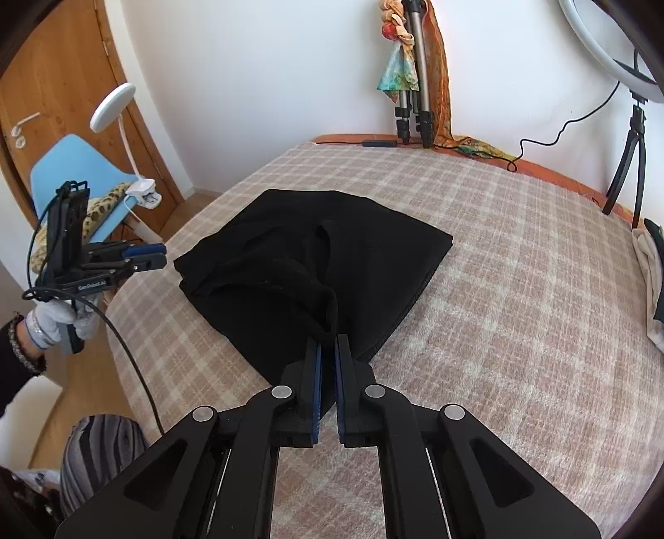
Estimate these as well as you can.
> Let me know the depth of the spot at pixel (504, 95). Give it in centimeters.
It's 27.9 cm away.
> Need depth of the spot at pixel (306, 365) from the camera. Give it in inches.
I'd say 3.7 in.
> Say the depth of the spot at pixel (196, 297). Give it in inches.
It's about 10.0 in away.
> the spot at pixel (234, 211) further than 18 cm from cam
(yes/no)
Yes.
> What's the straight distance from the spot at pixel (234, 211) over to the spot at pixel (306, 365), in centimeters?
It's about 36.8 cm.
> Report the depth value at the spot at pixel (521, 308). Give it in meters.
0.171 m or so.
